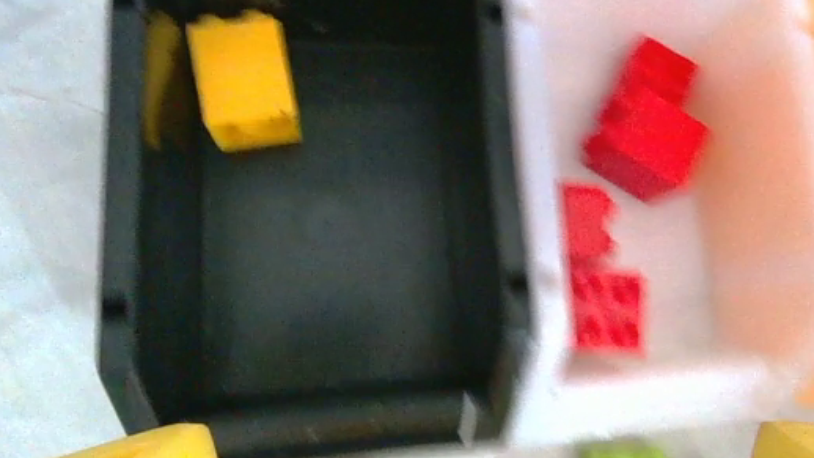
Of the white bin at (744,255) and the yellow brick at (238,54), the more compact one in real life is the yellow brick.
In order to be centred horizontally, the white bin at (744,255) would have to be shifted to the left.
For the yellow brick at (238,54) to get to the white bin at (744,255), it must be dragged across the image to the right.
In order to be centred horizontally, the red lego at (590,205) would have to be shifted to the left.
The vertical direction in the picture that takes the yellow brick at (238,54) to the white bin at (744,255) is down.
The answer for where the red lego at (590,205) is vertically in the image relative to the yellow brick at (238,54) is down.
